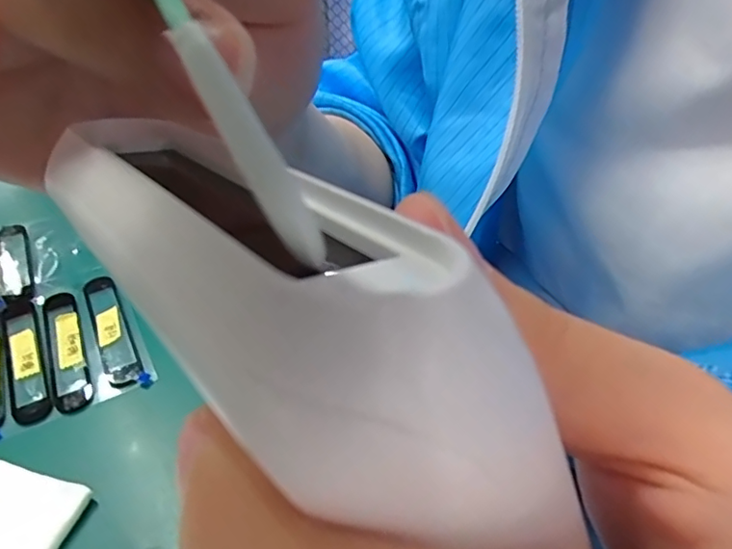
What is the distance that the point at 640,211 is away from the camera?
19.0 centimetres

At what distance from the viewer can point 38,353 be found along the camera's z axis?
0.848 feet

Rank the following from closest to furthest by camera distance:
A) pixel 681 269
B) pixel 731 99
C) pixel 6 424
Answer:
pixel 731 99, pixel 681 269, pixel 6 424

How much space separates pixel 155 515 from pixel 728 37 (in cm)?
23.6

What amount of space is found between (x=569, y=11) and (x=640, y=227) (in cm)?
7.4

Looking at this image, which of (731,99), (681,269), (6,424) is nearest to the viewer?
(731,99)

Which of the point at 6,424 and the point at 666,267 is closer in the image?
the point at 666,267

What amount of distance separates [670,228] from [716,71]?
48 mm

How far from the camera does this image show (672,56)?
0.564ft

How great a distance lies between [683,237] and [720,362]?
40mm

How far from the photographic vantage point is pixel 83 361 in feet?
0.850

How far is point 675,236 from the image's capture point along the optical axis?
0.181 m

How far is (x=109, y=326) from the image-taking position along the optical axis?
0.273 metres

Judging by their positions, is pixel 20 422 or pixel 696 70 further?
pixel 20 422

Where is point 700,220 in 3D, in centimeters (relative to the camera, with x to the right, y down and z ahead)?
(10.2, -1.7, 17.4)

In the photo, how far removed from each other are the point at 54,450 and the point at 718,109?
261mm

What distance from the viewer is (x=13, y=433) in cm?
23.0

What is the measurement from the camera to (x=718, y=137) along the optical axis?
16.6cm

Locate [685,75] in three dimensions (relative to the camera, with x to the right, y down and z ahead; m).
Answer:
(0.095, -0.059, 0.169)

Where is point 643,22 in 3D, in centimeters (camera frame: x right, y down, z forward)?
(8.7, -7.9, 17.9)

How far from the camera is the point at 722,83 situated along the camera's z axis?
160 mm

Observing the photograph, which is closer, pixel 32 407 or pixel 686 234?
pixel 686 234
